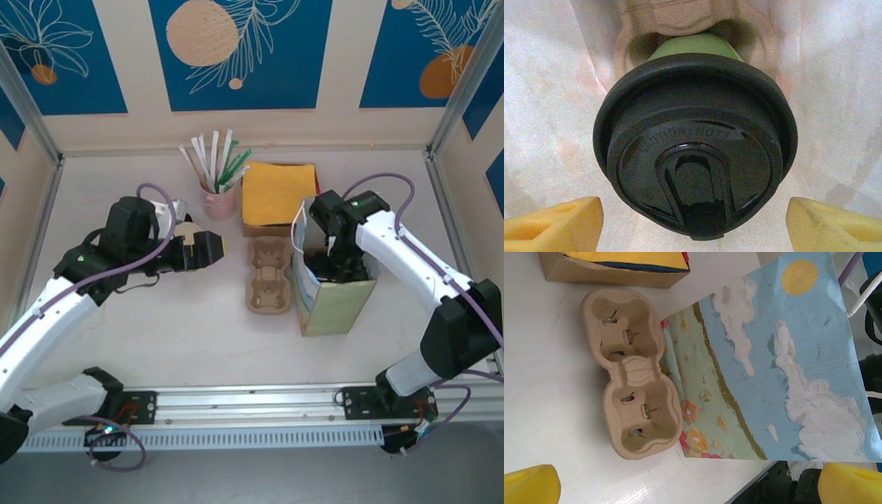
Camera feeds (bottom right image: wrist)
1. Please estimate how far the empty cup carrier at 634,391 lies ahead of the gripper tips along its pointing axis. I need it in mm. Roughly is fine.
231 mm
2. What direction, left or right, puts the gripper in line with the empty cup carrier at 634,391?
left
